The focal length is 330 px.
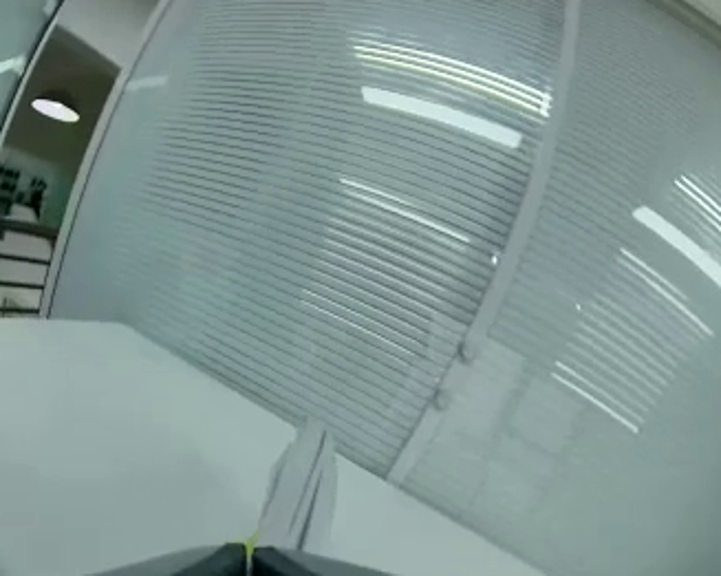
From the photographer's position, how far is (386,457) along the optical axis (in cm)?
60.1

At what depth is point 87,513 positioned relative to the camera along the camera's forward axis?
0.16 metres

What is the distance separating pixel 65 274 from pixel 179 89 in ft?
2.08

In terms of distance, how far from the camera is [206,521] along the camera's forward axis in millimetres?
239

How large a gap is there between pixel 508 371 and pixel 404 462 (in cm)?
25.1

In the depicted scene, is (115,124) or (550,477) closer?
(550,477)

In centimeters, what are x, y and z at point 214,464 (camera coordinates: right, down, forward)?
(-17.2, 21.5, 34.0)

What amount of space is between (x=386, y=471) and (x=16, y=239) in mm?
2186

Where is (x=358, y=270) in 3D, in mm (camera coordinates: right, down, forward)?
(-4, -34, 669)

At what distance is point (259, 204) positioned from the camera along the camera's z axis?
0.72 m

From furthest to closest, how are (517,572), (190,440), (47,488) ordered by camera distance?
1. (517,572)
2. (190,440)
3. (47,488)

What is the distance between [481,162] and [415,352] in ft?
1.26

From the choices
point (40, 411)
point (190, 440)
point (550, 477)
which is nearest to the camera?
point (40, 411)

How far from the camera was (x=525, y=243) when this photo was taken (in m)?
0.64

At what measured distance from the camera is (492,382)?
60.7 cm

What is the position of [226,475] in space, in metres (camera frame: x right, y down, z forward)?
(-0.153, 0.223, 0.331)

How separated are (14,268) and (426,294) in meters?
2.12

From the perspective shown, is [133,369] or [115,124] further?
[115,124]

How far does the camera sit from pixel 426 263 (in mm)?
657

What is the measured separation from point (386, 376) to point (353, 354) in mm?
76

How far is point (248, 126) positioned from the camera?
0.75m

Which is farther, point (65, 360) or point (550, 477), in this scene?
point (550, 477)

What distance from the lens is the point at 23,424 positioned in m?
0.20
